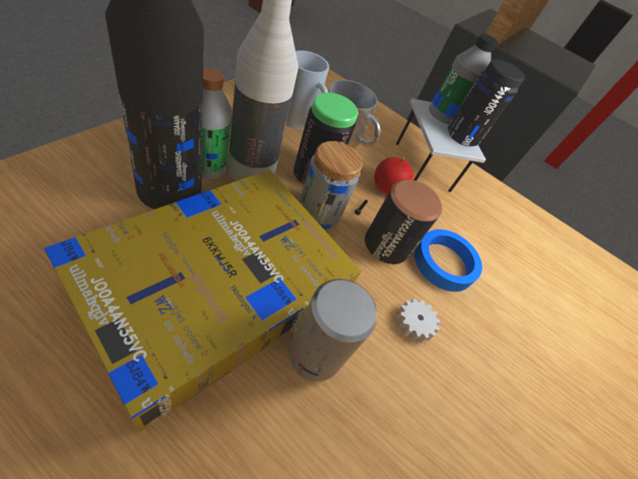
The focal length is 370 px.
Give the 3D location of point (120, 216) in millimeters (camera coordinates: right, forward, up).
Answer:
(-261, 488, 30)

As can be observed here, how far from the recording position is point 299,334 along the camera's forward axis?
384mm

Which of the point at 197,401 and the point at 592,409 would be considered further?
the point at 592,409

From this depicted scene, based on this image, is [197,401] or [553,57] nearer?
[197,401]

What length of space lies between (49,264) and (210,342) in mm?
226

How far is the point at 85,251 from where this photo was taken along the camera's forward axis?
0.38m

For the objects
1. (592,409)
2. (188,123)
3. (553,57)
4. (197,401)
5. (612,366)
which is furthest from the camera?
(553,57)

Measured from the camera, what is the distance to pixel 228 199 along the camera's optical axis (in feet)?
1.56

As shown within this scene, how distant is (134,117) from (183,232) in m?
0.13

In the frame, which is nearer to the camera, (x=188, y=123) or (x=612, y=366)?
(x=188, y=123)

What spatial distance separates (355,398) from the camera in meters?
0.42

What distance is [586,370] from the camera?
1.736 ft

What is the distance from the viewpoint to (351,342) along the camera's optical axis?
1.096 ft

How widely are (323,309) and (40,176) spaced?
1.415 ft

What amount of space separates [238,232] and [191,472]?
9.74 inches

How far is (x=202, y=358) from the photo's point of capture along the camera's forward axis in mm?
349

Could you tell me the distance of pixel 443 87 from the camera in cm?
63.7

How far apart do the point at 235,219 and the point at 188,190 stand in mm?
93

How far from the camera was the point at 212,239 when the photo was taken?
43.3 cm

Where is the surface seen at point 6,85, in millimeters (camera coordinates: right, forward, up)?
(-1348, 1602, 663)

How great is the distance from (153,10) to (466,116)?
47.1 cm

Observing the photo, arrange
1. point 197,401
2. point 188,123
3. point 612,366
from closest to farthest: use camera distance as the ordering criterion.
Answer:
point 197,401 < point 188,123 < point 612,366

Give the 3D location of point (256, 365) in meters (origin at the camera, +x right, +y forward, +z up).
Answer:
(-0.070, 0.417, -0.141)
